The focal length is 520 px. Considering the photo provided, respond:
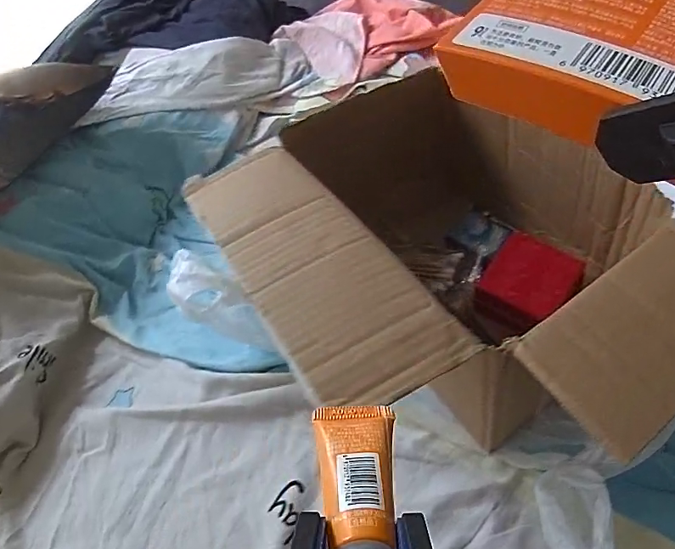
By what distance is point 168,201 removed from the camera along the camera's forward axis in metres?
0.62

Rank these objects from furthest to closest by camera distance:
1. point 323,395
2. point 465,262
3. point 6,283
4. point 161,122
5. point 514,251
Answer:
point 161,122
point 6,283
point 465,262
point 514,251
point 323,395

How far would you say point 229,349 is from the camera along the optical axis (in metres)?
0.46

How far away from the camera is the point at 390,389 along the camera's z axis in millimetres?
230

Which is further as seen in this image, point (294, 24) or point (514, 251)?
point (294, 24)

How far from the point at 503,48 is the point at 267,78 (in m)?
0.62

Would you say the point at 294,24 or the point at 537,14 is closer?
the point at 537,14

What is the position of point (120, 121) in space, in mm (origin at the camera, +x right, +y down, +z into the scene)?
(-275, -209, 621)

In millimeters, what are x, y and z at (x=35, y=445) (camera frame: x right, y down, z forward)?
(-319, 160, 459)

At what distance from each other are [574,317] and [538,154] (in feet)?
0.63

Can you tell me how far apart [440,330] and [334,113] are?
22.8 centimetres

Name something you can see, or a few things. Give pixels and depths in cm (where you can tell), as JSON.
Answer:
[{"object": "small orange tube", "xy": [357, 487], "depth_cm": 11.4}, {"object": "open cardboard box", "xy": [463, 291]}]

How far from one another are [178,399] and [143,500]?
0.10 m

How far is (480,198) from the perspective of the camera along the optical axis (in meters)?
0.49

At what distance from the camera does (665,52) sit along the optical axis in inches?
4.06

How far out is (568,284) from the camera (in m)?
0.37

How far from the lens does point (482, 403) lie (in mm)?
301

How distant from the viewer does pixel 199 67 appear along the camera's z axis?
0.66 metres
